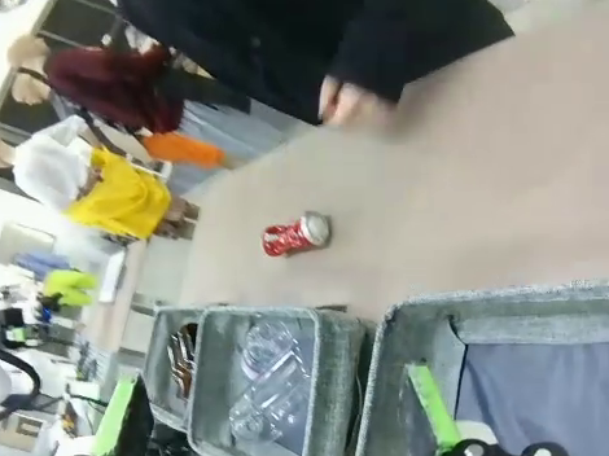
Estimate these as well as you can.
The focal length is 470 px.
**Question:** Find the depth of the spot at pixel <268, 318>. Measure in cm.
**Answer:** 67.6 cm.

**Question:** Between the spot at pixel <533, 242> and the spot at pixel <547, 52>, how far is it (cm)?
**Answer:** 21.5 cm.

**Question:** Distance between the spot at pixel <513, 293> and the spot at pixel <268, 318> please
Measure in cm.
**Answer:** 42.3 cm.

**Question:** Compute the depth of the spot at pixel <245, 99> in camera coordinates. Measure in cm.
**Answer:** 211.5 cm.

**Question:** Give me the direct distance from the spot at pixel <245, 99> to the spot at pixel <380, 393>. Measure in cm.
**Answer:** 189.6 cm.

